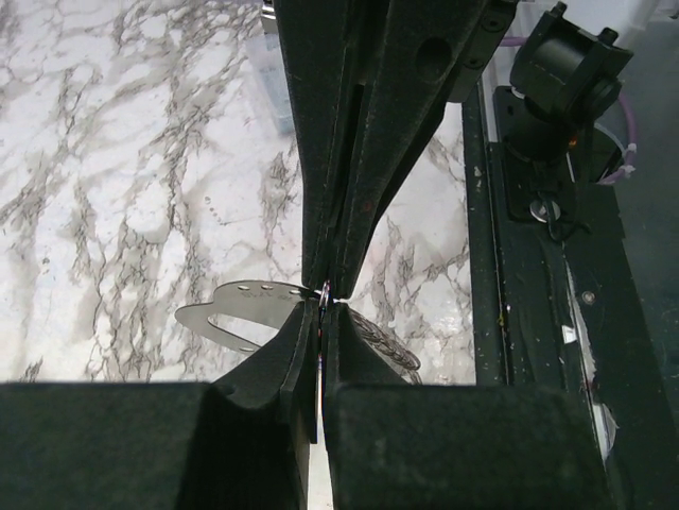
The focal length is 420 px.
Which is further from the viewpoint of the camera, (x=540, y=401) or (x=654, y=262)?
(x=654, y=262)

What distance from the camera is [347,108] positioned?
0.100 meters

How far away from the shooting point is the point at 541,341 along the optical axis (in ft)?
1.196

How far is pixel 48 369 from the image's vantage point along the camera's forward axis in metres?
0.356

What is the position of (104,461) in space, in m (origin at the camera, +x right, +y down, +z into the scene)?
(-0.017, 0.015, 0.030)

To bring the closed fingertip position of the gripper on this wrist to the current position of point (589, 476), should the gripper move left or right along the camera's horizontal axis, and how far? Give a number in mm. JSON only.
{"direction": "right", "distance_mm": 25}

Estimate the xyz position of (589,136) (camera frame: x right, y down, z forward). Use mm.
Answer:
(242, -121, 405)

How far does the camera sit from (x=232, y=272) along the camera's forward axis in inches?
15.74

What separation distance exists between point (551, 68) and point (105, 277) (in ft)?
1.467

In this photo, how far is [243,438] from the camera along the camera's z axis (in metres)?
0.044

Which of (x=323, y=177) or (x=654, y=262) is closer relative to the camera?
(x=323, y=177)

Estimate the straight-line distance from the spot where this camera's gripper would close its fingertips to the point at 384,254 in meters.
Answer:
0.264

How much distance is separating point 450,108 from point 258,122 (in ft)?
0.765

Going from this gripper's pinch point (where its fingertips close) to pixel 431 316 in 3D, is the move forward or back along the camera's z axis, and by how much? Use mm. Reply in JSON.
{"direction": "forward", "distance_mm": 227}

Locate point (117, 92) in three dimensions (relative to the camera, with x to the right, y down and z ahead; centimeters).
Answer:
(-28.9, -21.4, 52.7)

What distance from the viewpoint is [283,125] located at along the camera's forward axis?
0.482 m

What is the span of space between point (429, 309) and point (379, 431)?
0.358 metres

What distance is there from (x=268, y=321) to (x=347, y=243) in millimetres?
54

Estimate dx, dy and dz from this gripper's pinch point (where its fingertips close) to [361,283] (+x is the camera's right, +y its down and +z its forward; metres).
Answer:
(0.024, 0.003, 0.244)

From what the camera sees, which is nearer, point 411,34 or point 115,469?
point 115,469

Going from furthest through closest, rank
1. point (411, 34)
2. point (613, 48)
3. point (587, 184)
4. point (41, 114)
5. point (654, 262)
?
point (41, 114) > point (587, 184) > point (654, 262) > point (613, 48) > point (411, 34)

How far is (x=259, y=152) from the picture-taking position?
1.553ft

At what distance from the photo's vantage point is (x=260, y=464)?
2.05 inches

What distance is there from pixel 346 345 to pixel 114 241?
395 mm

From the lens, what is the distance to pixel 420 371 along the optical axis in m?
0.352

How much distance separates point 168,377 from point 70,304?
4.95 inches

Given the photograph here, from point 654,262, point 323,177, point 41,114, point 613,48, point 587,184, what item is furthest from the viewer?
point 41,114
